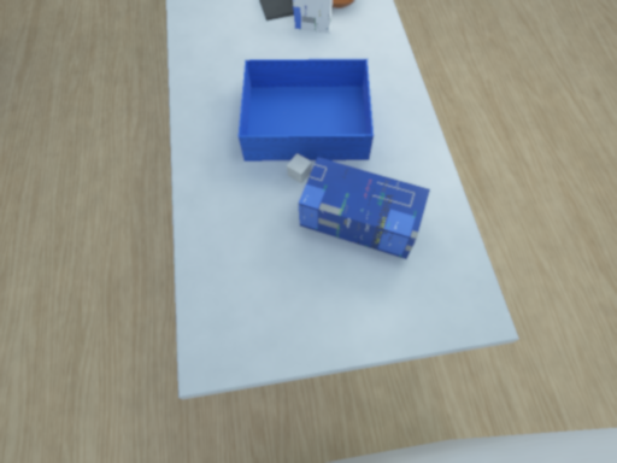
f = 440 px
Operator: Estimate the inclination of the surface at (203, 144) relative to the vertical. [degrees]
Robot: ~90°
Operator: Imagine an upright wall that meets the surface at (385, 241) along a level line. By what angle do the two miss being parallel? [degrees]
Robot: ~0°
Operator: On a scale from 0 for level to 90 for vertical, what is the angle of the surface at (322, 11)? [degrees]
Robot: ~90°
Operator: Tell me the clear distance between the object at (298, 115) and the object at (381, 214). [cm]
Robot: ~5 centimetres
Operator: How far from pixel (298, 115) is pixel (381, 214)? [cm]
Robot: ~33 centimetres
